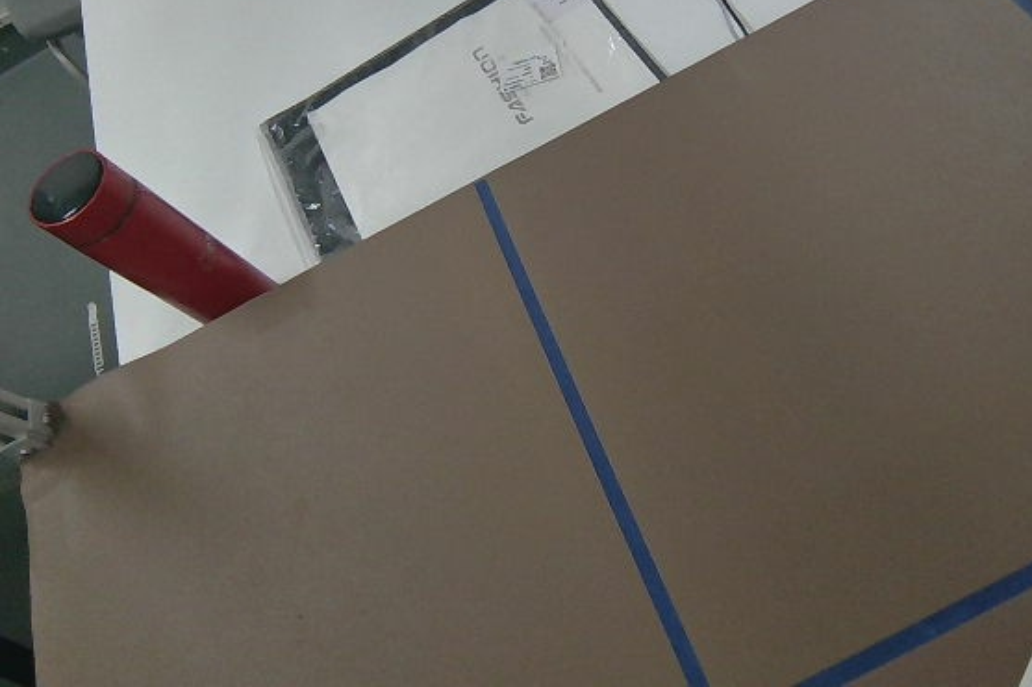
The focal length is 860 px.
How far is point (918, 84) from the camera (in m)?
0.590
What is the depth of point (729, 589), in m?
0.475
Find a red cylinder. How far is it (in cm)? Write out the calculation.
Pixel: (88, 200)
Edges: (44, 172), (234, 307)
Apparent size = sqrt((234 - 44)^2 + (307 - 172)^2) = 233 px
Actual size ≈ 16.5 cm
Distance = focal length * actual size / apparent size = 860 * 16.5 / 233 = 60.9 cm
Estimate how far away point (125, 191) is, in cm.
59.3
